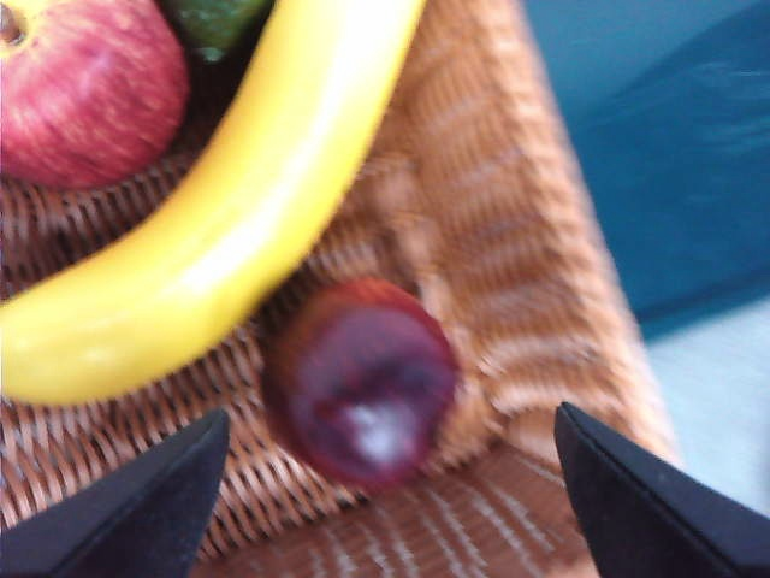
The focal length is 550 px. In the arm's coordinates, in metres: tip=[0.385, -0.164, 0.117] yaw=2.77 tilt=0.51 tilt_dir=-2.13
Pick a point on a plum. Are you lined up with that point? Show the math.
Plum: at (362, 383)
Spot straight below the gripper: (388, 412)
Error right in the picture ≈ -0.007 m
Error up in the picture ≈ 0.008 m
Picture right, in the arm's axes = (cos(yaw), sin(yaw)) = (cos(2.77), sin(2.77)) = (-0.932, 0.363)
Picture up, in the arm's axes = (-sin(yaw), cos(yaw)) = (-0.363, -0.932)
Move = error right × picture right + error up × picture up = -0.007 × (-0.932, 0.363) + 0.008 × (-0.363, -0.932) = (0.004, -0.010) m
New position = tip + move = (0.385, -0.164) + (0.004, -0.010) = (0.389, -0.174) m
Length of the move = √(0.004² + (-0.010)²) = 0.011 m
Lined up (within 0.02 m)? 0.011 < 0.02, so yes
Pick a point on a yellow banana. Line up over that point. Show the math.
Yellow banana: at (203, 254)
Spot straight below the gripper: (388, 412)
Error right in the picture ≈ -0.053 m
Error up in the picture ≈ 0.045 m
Picture right, in the arm's axes = (cos(yaw), sin(yaw)) = (cos(2.77), sin(2.77)) = (-0.932, 0.363)
Picture up, in the arm's axes = (-sin(yaw), cos(yaw)) = (-0.363, -0.932)
Move = error right × picture right + error up × picture up = -0.053 × (-0.932, 0.363) + 0.045 × (-0.363, -0.932) = (0.033, -0.061) m
New position = tip + move = (0.385, -0.164) + (0.033, -0.061) = (0.418, -0.225) m
Length of the move = √(0.033² + (-0.061)²) = 0.069 m
Already lined up (within 0.02 m)? 0.069 ≥ 0.02, so no
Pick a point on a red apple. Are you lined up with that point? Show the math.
Red apple: at (84, 90)
Spot straight below the gripper: (388, 412)
Error right in the picture ≈ -0.079 m
Error up in the picture ≈ 0.083 m
Picture right, in the arm's axes = (cos(yaw), sin(yaw)) = (cos(2.77), sin(2.77)) = (-0.932, 0.363)
Picture up, in the arm's axes = (-sin(yaw), cos(yaw)) = (-0.363, -0.932)
Move = error right × picture right + error up × picture up = -0.079 × (-0.932, 0.363) + 0.083 × (-0.363, -0.932) = (0.043, -0.106) m
New position = tip + move = (0.385, -0.164) + (0.043, -0.106) = (0.428, -0.270) m
Length of the move = √(0.043² + (-0.106)²) = 0.114 m
Lined up (within 0.02 m)? 0.114 ≥ 0.02, so no
